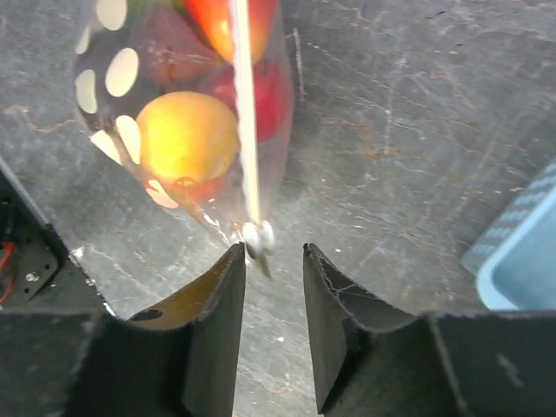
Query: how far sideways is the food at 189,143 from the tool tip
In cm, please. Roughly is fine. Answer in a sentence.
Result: Relative to the jaws, the side-to-side position of the food at 189,143 is 4 centimetres left.
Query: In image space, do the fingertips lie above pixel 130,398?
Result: Yes.
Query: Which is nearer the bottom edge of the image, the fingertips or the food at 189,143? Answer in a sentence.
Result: The fingertips are closer to the bottom edge than the food at 189,143.
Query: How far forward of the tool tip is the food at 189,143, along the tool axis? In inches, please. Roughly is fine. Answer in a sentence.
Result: Ignoring sideways offset, the food at 189,143 is ahead of the fingertips along the approach axis by 2 inches.
